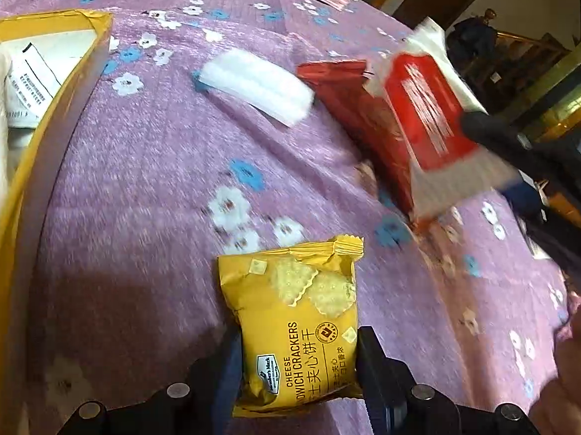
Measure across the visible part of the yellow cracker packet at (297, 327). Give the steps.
Real size ≈ 6.6 cm
Edges: (289, 246), (306, 407)
Size in the image = √((306 − 289)² + (407 − 246)²) = 162 px
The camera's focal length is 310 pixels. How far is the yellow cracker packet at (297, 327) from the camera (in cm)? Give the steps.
Distance = focal length × real size / size in the image = 310 × 6.6 / 162 = 12.6 cm
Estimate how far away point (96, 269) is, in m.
0.11
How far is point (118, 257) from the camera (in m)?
0.12
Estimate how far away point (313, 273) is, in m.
0.12
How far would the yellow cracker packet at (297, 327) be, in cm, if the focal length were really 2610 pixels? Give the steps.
Distance = focal length × real size / size in the image = 2610 × 6.6 / 162 = 106.3 cm
